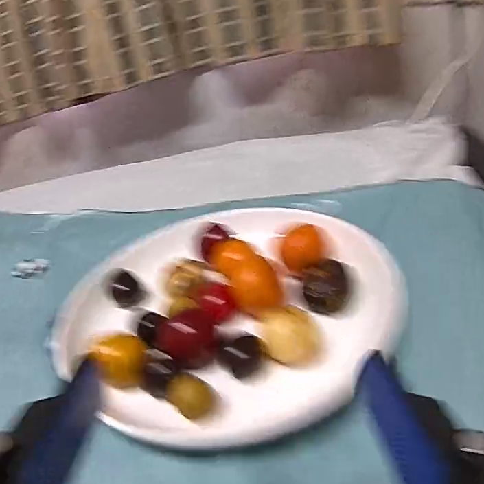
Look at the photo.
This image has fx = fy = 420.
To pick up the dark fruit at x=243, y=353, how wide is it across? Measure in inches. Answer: approximately 1.1 inches
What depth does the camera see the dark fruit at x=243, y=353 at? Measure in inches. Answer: approximately 10.3 inches
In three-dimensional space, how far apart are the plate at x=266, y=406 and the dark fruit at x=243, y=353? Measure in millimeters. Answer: approximately 37 millimeters
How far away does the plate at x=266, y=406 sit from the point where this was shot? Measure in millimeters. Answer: approximately 247 millimeters
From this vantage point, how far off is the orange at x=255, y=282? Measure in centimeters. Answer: approximately 30.4 centimeters
